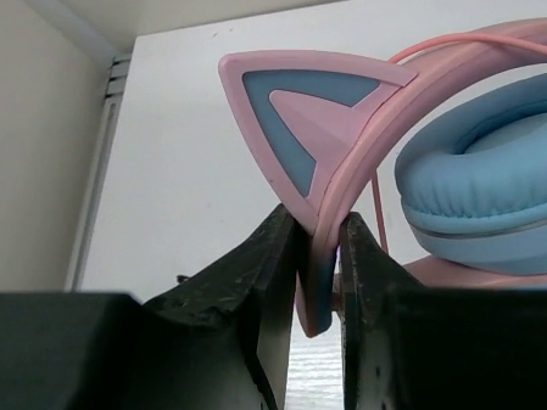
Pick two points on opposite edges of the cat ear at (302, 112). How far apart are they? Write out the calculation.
Physical span ~ 3.9 cm
Edges: (222, 60), (352, 145)
Span in the image = sqrt((352 - 222)**2 + (145 - 60)**2) = 155 px
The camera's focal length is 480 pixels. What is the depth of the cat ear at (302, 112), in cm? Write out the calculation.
Distance from the camera = focal length * physical span / span in the image = 480 * 3.9 / 155 = 12.1 cm
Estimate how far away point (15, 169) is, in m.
0.570
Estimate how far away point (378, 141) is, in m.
0.127
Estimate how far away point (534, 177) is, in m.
0.130
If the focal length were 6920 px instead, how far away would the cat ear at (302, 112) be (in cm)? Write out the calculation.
Distance from the camera = focal length * physical span / span in the image = 6920 * 3.9 / 155 = 174.1 cm
